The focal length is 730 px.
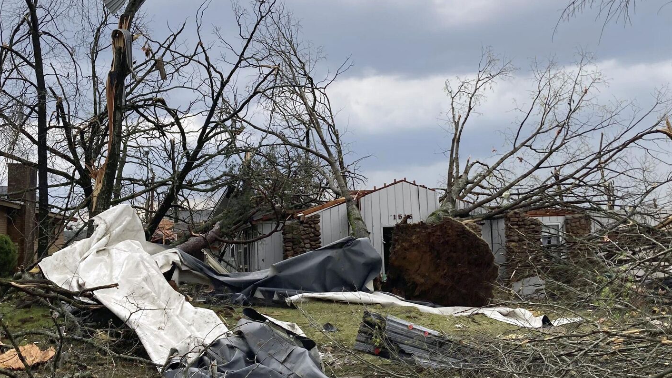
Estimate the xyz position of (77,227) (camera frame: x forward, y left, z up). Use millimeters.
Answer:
(13217, 4630, -698)

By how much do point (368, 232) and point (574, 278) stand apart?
7003mm

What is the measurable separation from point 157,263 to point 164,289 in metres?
1.37

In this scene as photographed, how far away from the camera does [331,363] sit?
7536 millimetres

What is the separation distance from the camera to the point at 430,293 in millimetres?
12930

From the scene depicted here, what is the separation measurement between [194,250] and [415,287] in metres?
3.95

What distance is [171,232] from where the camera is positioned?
15168mm

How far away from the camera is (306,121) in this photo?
18.5m

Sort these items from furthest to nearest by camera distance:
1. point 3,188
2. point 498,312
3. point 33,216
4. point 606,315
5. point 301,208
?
point 3,188
point 301,208
point 33,216
point 498,312
point 606,315

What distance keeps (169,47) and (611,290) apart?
1173 cm

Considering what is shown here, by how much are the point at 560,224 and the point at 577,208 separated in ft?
18.0

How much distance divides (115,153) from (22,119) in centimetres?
342

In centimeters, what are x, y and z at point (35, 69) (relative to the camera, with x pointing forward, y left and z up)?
(1525, 619, 247)

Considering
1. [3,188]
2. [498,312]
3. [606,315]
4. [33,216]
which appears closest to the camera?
[606,315]

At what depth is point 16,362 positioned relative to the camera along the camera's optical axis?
6911 mm

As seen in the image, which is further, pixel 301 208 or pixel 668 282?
pixel 301 208

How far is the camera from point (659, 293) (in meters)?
4.95

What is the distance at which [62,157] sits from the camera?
566 inches

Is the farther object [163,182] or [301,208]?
[301,208]

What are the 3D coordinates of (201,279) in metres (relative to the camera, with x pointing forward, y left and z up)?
(10.81, 1.98, -1.33)

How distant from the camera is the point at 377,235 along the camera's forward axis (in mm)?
15917

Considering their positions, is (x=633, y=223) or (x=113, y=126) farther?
(x=113, y=126)

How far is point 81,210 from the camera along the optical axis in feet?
42.5
